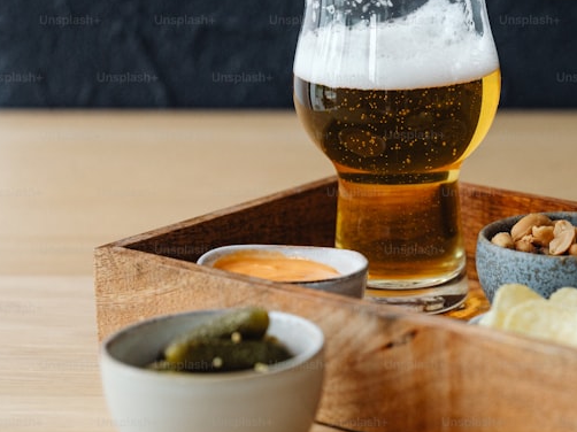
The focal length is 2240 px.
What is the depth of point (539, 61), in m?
1.722
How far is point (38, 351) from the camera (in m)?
1.066
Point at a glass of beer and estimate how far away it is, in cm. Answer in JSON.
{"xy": [398, 101], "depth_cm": 106.3}
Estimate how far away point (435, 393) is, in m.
0.923
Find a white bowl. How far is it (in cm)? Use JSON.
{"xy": [212, 407], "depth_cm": 86.7}
